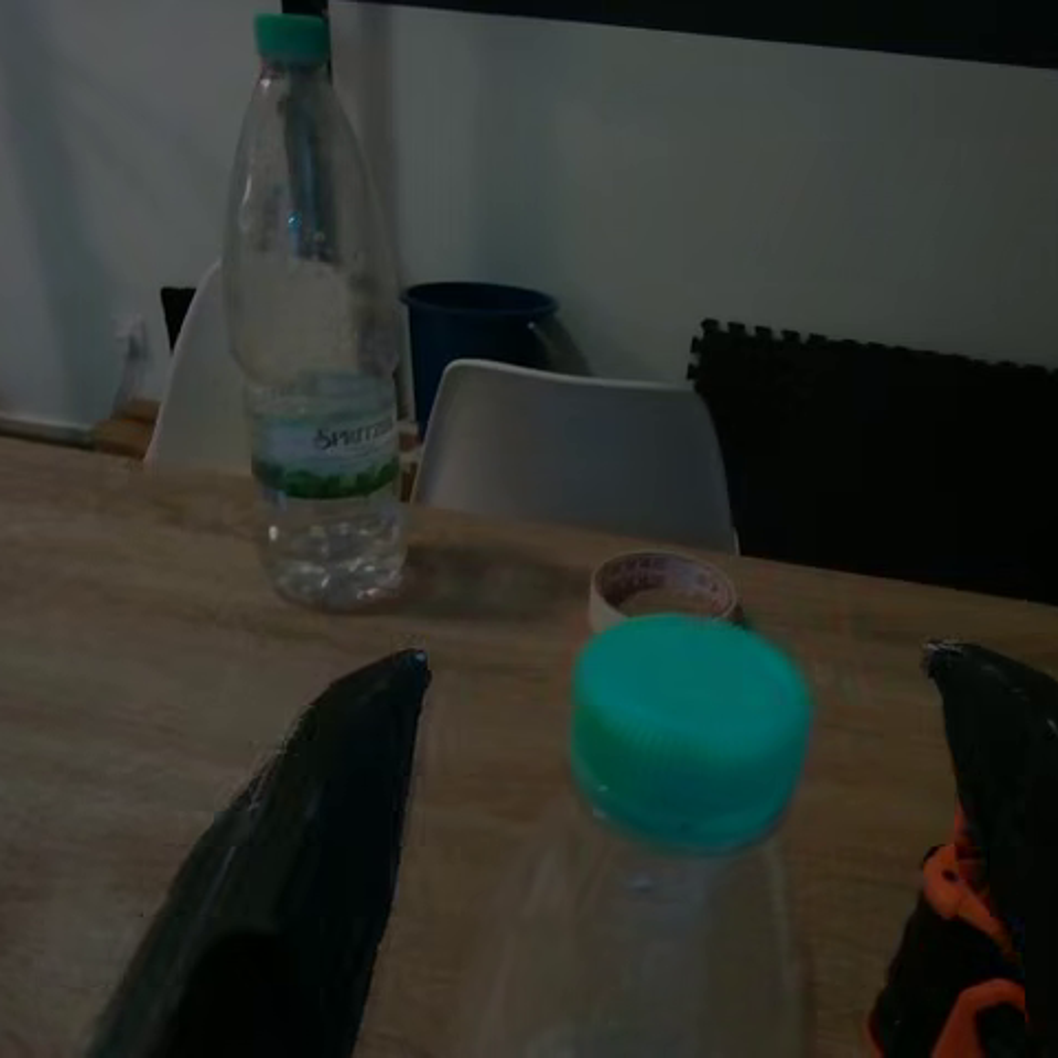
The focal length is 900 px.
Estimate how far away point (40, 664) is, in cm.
42.4
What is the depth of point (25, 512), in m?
0.556
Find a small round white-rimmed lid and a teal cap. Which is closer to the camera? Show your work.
Small round white-rimmed lid: at (664, 587), depth ~ 54.1 cm
Teal cap: at (294, 38), depth ~ 36.7 cm
Compare the depths: 36.7 < 54.1
Closer: teal cap
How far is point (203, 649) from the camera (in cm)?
44.7
